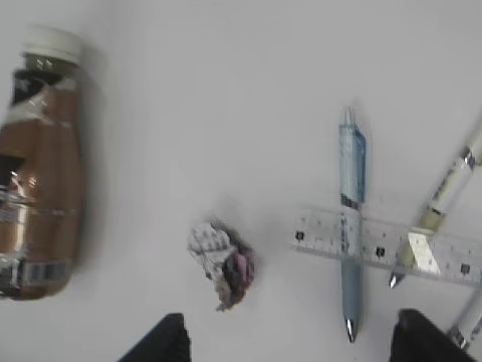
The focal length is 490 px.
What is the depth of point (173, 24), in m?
0.317
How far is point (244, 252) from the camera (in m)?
0.317
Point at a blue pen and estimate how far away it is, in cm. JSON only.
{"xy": [350, 222], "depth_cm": 30.2}
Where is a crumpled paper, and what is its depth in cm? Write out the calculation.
Pixel: (222, 263)
Edges: (206, 220), (244, 296)
Size in pixels = √((244 - 206)² + (296 - 220)²) = 85 px
Actual size ≈ 5.3 cm
Depth = focal length · actual size / size in pixels = 490 · 5.3 / 85 = 30.6 cm
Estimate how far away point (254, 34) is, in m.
0.309
